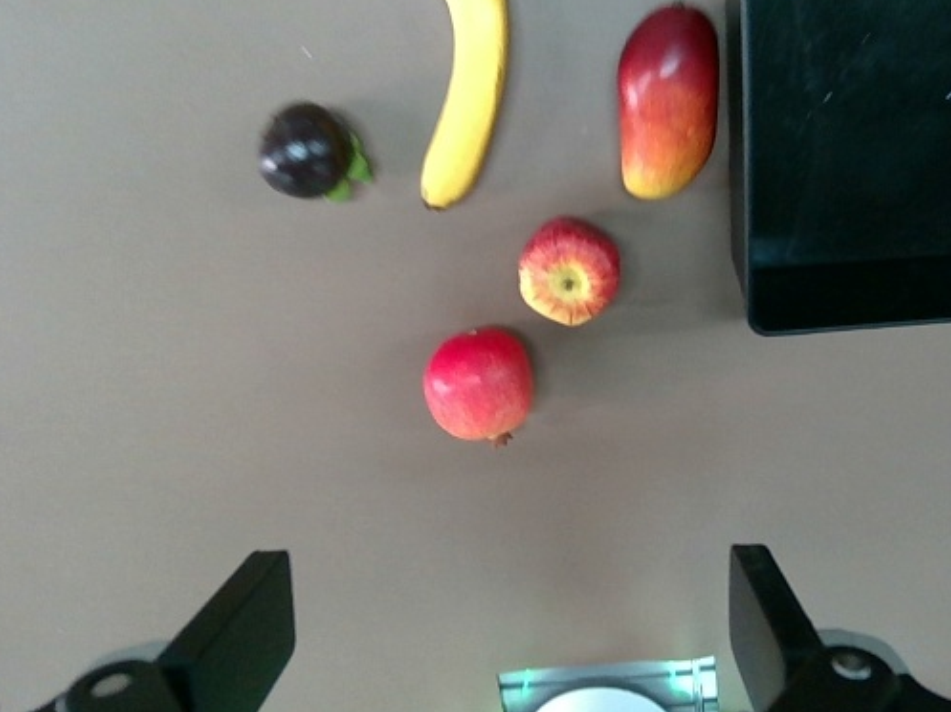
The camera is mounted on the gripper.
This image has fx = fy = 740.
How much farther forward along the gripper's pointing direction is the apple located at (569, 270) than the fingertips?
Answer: 32.2 centimeters ahead.
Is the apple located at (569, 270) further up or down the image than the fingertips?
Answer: The apple located at (569, 270) is further up in the image.
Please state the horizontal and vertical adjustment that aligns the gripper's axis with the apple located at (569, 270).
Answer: Shift 1.4 centimeters right and 4.3 centimeters up.
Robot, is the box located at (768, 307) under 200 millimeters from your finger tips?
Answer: No
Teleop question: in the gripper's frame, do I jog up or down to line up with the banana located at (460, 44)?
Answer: It's up.
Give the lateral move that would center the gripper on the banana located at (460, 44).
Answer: 5.4 centimeters left.
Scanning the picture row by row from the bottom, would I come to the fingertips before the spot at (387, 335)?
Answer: Yes.
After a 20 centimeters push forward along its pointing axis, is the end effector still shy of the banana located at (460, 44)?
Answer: Yes
